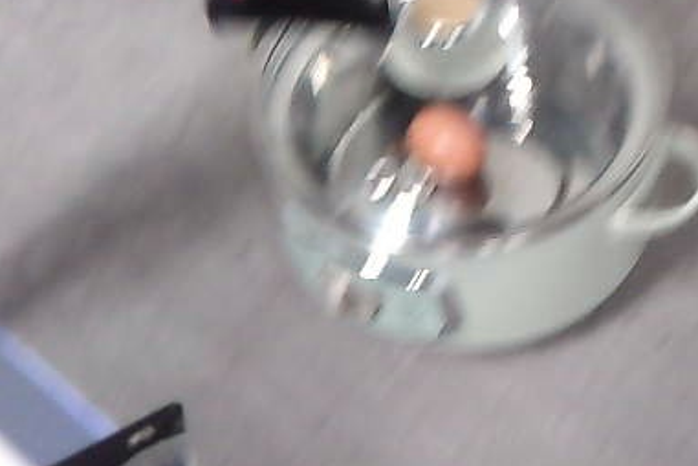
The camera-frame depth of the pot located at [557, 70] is 54.6 centimeters.
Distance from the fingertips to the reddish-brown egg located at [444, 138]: 40.1 centimeters.
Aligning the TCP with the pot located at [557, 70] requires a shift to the right.
